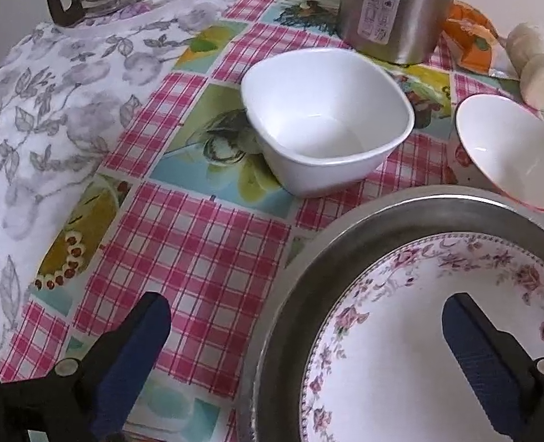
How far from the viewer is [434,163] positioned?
26.5 cm

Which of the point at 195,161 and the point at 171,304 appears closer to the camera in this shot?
the point at 171,304

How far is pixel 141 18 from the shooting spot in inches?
14.07

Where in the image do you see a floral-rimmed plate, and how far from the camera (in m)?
(416, 375), 0.164 m

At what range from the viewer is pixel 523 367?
62mm

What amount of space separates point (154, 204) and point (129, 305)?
0.252ft

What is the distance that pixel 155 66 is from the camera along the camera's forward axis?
0.32 meters

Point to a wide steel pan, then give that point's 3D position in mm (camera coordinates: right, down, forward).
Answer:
[283,347], at (4, 57, 146)

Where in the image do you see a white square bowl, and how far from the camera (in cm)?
(322,119), 28.1 cm

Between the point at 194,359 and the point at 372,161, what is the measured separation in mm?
163

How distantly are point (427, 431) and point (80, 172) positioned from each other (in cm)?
31.3

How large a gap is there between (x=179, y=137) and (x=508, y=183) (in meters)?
0.29

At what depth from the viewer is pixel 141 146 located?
270 mm

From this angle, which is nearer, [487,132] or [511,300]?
[511,300]

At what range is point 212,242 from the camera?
9.09 inches

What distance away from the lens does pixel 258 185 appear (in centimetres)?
25.2

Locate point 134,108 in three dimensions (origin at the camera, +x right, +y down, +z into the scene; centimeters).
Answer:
(-13.2, -10.4, 29.1)

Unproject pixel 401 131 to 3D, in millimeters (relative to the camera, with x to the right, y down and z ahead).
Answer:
(83, -58, 204)

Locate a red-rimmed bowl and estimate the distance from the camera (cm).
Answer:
[510, 158], 24.8 cm

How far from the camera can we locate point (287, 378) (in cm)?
14.0

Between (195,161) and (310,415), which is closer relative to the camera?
(310,415)
